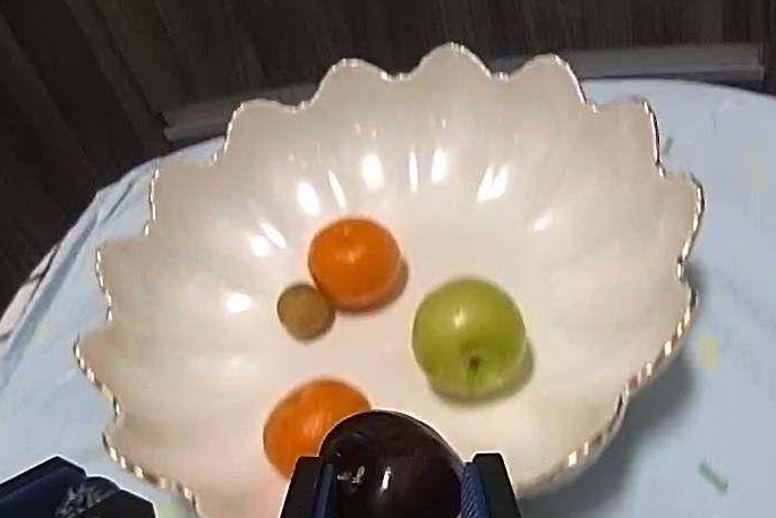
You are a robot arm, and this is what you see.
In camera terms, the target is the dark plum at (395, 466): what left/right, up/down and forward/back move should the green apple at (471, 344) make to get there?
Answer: 3 centimeters to the left, 1 centimeter down, 16 centimeters back
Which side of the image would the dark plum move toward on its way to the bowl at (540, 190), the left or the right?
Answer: Right
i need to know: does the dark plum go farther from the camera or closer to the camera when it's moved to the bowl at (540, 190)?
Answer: Farther
